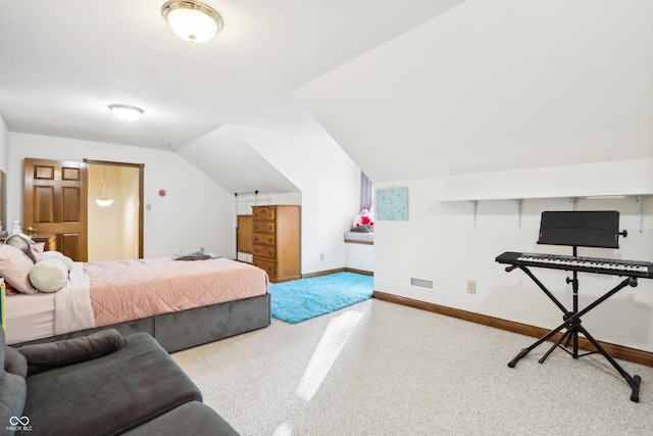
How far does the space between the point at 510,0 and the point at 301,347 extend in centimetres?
278

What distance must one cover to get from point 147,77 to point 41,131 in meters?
3.14

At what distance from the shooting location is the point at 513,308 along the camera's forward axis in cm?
307

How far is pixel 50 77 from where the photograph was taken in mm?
2928

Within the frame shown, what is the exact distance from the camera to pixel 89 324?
2311 mm

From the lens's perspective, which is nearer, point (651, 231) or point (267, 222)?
point (651, 231)

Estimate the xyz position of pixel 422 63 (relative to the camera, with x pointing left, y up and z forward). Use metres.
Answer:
(-0.72, 1.15, 2.44)

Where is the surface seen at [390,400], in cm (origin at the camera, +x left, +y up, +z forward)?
(-38, -110, 196)

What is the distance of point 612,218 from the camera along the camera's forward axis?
7.48 feet

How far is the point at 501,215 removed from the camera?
3156 millimetres

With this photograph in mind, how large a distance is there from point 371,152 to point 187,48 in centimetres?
209

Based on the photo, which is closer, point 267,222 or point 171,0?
point 171,0

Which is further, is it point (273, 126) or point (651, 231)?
point (273, 126)

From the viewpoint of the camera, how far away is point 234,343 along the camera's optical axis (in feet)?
9.30

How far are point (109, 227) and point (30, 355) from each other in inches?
257

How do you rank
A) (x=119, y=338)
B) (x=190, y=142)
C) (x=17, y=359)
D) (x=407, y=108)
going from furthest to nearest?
(x=190, y=142), (x=407, y=108), (x=119, y=338), (x=17, y=359)

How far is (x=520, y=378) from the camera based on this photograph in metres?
2.22

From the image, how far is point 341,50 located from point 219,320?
2.46m

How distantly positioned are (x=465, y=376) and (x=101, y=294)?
265 cm

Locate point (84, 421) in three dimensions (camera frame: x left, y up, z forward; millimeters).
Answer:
(824, -691, 1112)

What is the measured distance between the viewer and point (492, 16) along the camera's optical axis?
1976 mm

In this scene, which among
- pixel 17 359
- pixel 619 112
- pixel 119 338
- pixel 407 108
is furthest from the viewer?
pixel 407 108

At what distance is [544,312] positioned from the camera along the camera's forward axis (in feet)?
9.49
